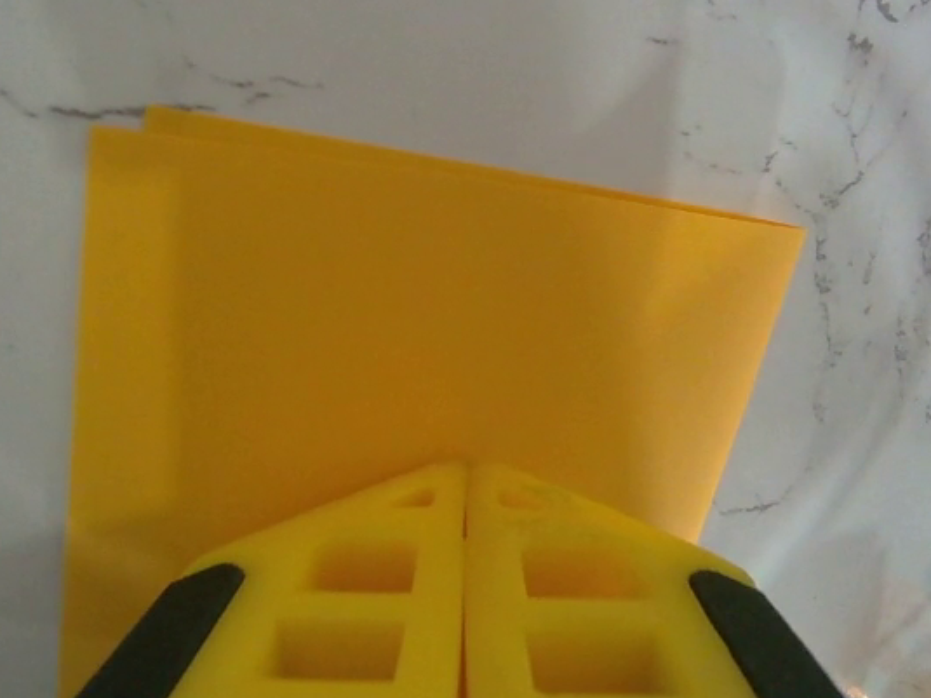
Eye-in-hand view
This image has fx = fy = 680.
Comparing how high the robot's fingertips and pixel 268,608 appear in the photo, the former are higher.
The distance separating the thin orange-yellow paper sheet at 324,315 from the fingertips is 0.04 metres.
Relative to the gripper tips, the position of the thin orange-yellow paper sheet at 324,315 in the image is higher.
